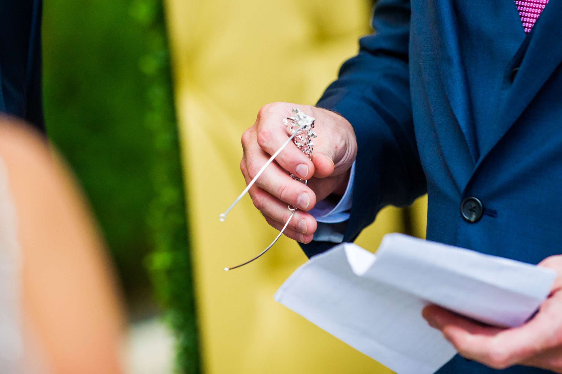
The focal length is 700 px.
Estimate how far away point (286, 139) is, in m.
0.45
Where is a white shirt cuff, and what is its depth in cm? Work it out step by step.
Pixel: (333, 214)
Endpoints: (319, 241), (354, 162)
Size in pixels = √((354 − 319)² + (241 − 162)²) = 86 px
Physical size ≈ 6.5 cm
Depth = focal length × physical size / size in pixels = 700 × 6.5 / 86 = 52.9 cm
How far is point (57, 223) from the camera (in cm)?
29.0
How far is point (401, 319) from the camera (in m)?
0.39
